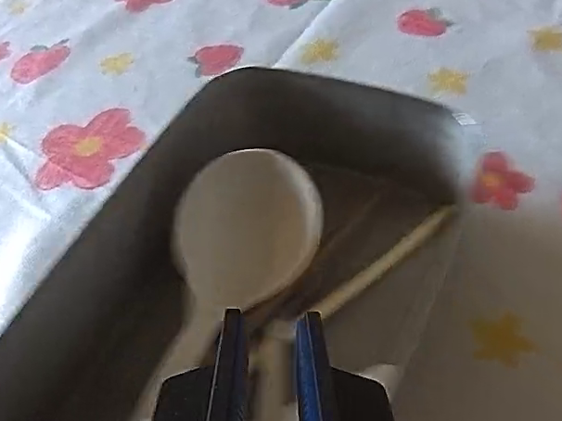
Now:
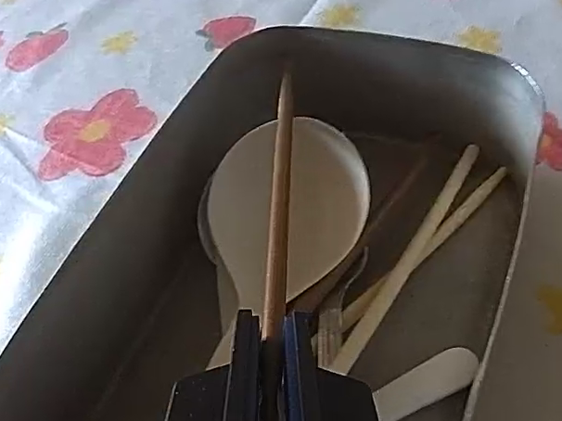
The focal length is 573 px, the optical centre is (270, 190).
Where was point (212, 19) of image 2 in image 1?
[204, 47]
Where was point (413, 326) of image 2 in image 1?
[353, 343]
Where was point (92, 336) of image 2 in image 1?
[72, 333]
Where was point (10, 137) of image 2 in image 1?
[11, 146]
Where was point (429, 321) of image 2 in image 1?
[368, 339]
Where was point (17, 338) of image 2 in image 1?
[7, 333]
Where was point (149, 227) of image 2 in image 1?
[128, 241]
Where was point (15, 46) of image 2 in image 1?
[20, 58]
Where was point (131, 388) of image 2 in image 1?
[104, 380]
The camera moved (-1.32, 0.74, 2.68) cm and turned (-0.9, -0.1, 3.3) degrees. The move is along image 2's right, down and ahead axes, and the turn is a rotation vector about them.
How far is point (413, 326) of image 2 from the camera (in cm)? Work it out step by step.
Same point in image 1: (353, 343)
Lens distortion: too large to triangulate
Estimated depth ≈ 18.6 cm
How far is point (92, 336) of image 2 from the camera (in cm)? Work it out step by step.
Same point in image 1: (72, 333)
Lens distortion: too large to triangulate
Estimated depth ≈ 17.8 cm
